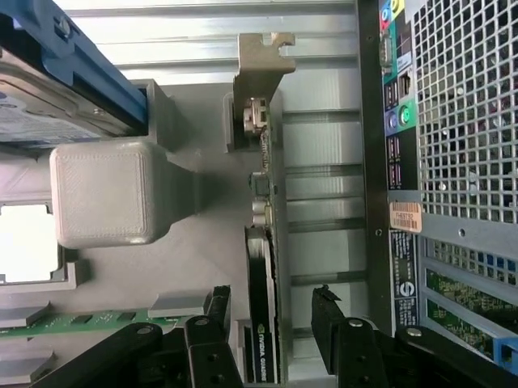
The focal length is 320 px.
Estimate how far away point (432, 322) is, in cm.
21.0
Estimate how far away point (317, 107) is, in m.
0.234
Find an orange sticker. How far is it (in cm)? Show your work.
Pixel: (406, 219)
Edge pixels: (405, 202), (405, 230)
Size in pixels = 230 - 202 = 28 px
Physical size ~ 1.8 cm
Distance = focal length * physical size / size in pixels = 320 * 1.8 / 28 = 20.6 cm
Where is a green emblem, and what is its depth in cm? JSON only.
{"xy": [261, 328], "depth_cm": 15.3}
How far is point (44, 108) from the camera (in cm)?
12.7
